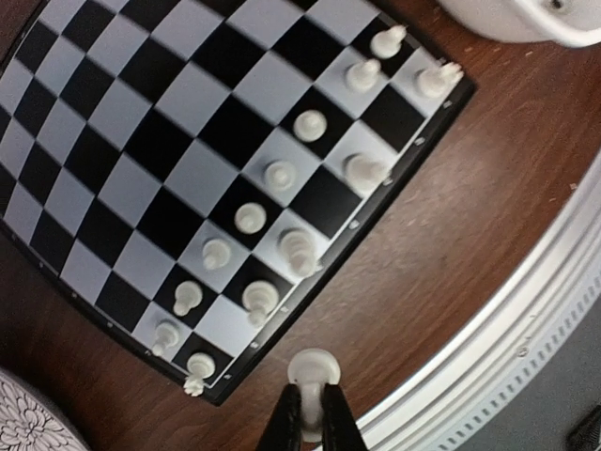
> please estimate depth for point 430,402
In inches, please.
The camera is 9.1in from point 430,402.
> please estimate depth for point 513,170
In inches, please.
The camera is 7.8in from point 513,170.
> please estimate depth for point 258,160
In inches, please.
The camera is 6.5in from point 258,160.
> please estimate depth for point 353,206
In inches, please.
The camera is 6.9in from point 353,206.
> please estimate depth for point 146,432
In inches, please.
The camera is 8.3in from point 146,432.
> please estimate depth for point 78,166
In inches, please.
The camera is 6.0in from point 78,166.
